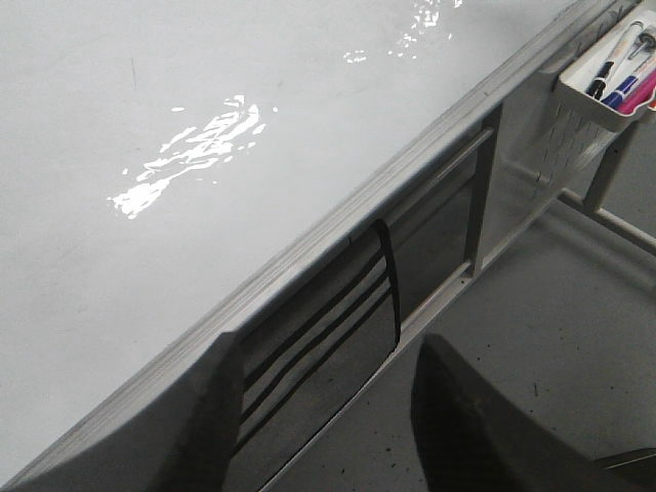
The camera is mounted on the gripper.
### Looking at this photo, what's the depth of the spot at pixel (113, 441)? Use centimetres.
6.9 centimetres

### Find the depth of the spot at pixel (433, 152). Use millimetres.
339 millimetres

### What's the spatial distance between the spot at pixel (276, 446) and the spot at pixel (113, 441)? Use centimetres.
52.2 centimetres

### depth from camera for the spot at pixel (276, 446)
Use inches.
21.5 inches

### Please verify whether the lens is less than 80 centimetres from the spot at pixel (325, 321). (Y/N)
Y

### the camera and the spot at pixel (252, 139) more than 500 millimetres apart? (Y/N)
N

